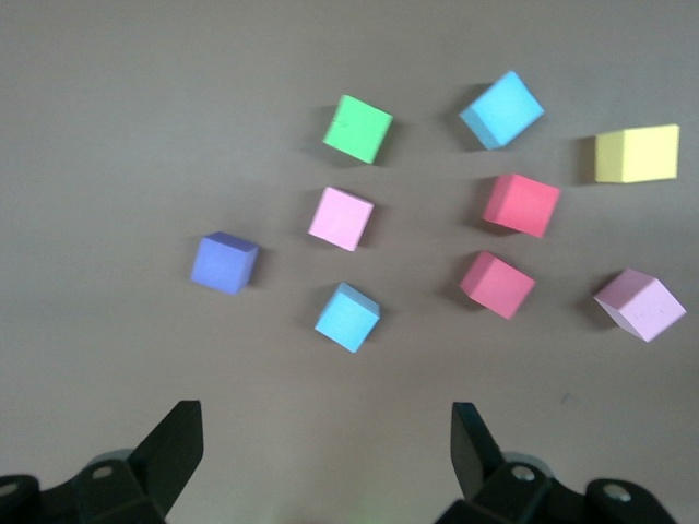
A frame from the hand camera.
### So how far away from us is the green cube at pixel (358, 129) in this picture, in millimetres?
496 mm

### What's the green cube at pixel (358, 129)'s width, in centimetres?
6.3 cm

